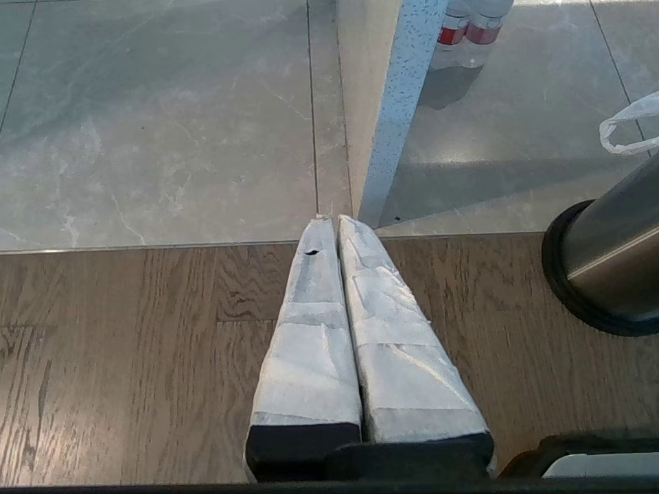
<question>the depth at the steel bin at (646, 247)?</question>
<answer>Approximately 57.5 cm</answer>
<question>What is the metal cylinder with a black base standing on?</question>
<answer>The wooden floor</answer>
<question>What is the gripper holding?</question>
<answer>Nothing</answer>
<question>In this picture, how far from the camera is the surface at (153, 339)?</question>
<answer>Approximately 68.3 cm</answer>
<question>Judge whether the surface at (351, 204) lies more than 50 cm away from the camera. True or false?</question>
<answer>True</answer>
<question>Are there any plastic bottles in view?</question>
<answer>Yes, there are plastic bottles near the top.</answer>
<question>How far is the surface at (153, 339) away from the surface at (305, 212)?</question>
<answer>Approximately 33.1 cm</answer>
